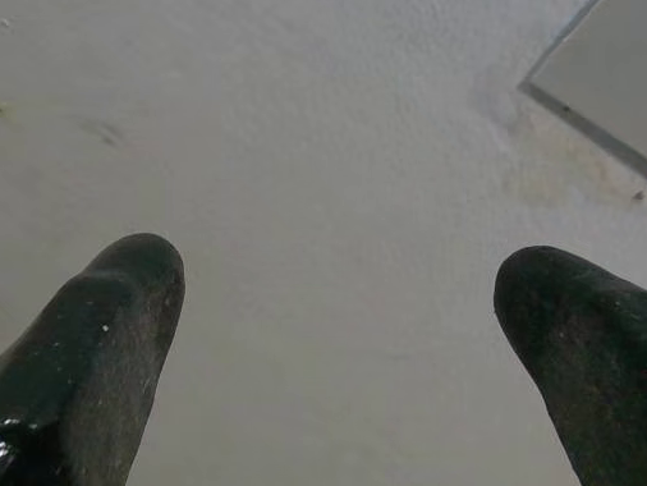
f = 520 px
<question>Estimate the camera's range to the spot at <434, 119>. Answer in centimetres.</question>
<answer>The camera is 29.3cm from the spot at <434, 119>.</answer>
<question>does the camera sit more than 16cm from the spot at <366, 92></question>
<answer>yes</answer>
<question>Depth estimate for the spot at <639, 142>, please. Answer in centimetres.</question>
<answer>Around 27.8cm.</answer>
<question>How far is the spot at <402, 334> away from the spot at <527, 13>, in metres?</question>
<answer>Approximately 0.218m.</answer>
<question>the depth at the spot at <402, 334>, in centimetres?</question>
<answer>Somewhere near 37.3cm.</answer>
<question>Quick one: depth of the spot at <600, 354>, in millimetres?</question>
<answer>Somewhere near 74mm.</answer>
